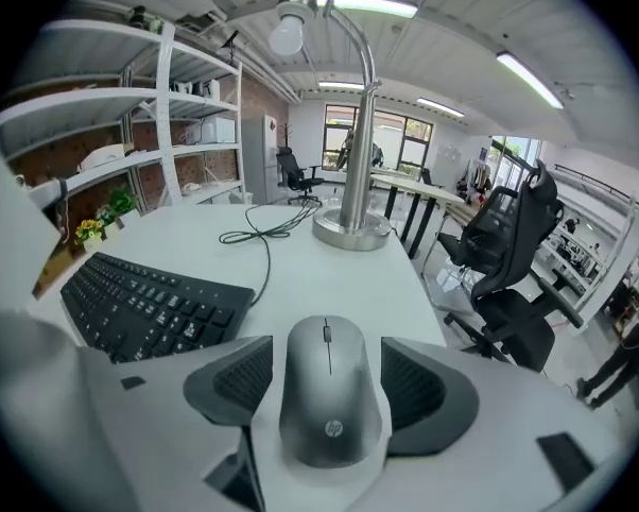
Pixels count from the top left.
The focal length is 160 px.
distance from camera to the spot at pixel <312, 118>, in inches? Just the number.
160.9
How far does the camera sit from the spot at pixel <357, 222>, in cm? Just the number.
27.4
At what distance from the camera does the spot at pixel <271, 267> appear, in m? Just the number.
0.224
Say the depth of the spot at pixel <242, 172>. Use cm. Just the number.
171.6
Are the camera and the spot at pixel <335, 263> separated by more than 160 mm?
Yes.
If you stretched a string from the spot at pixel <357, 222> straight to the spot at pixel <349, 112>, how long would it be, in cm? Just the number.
581.5
